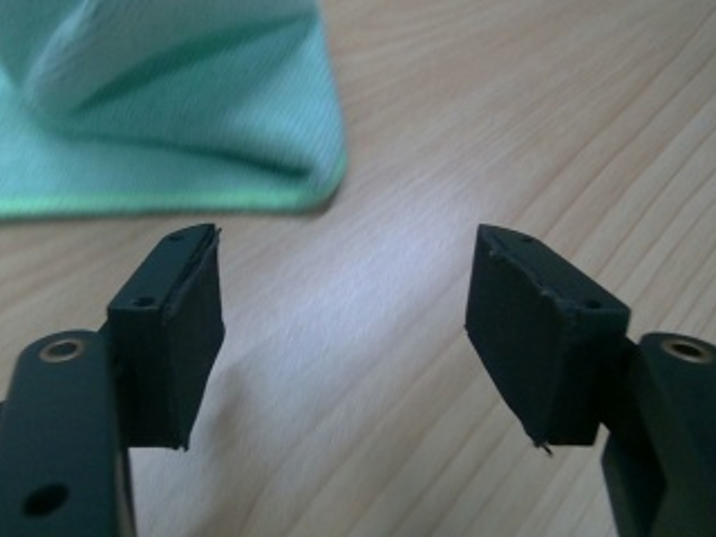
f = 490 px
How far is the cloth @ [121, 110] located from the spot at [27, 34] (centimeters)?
Approx. 3.3 centimeters.

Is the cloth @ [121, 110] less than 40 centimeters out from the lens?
Yep.

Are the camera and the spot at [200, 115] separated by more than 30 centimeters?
Nope.

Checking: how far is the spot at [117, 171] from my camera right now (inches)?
Approx. 6.1 inches.

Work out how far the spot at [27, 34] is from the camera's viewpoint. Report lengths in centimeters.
Approx. 13.8 centimeters.

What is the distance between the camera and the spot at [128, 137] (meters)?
Approx. 0.158 meters.

